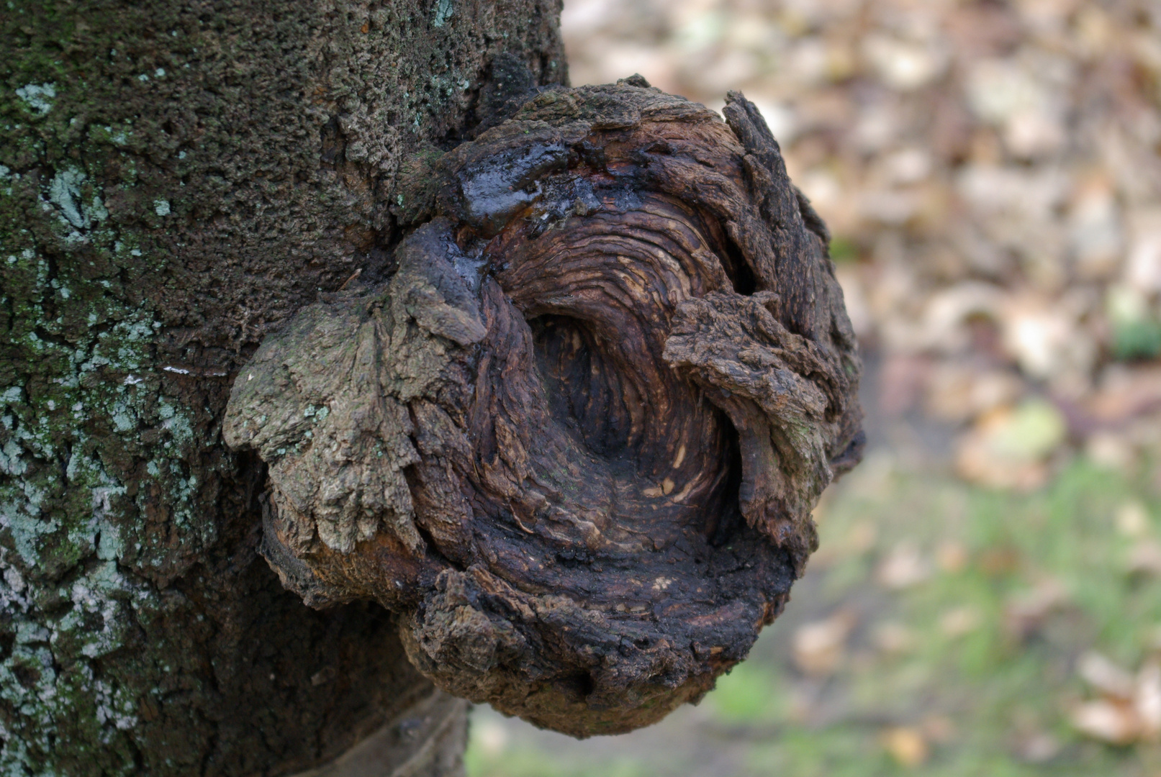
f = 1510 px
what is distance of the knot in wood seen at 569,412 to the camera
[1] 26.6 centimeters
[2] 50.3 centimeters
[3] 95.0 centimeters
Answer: 2
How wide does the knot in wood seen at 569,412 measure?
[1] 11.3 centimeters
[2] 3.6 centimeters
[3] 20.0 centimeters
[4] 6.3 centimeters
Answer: 3
